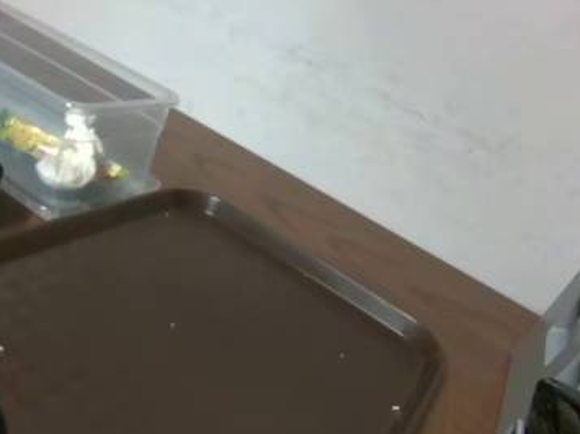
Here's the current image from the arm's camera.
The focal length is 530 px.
What is the depth value of the spot at pixel [464, 97]?
(a) 34.9 centimeters
(b) 57.6 centimeters
b
which of the spot at pixel [185, 372] and the spot at pixel [371, 212] does the camera see from farther away
(a) the spot at pixel [185, 372]
(b) the spot at pixel [371, 212]
b
How far does the camera sit from the spot at pixel [494, 225]?
(a) 58.8 centimeters
(b) 30.2 centimeters
a
